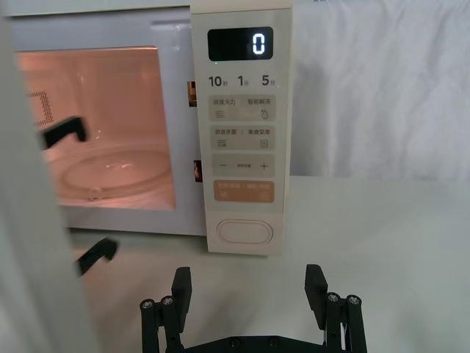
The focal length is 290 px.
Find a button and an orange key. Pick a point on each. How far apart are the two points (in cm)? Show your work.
Button: pixel (245, 232), depth ≈ 29.8 cm
Orange key: pixel (244, 192), depth ≈ 28.1 cm
Offset in the image plane ≈ 4.2 cm
Depth offset = 29.8 - 28.1 = 1.7 cm
Straight-line distance = √(offset in the image plane² + depth offset²) = √(4.2² + 1.7²) = 4.5 cm
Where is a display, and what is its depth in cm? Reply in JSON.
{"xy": [239, 44], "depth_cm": 23.1}
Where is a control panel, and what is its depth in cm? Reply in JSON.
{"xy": [241, 132], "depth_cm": 25.8}
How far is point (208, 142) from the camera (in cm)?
26.6
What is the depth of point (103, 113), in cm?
58.2
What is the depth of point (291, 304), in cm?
26.5
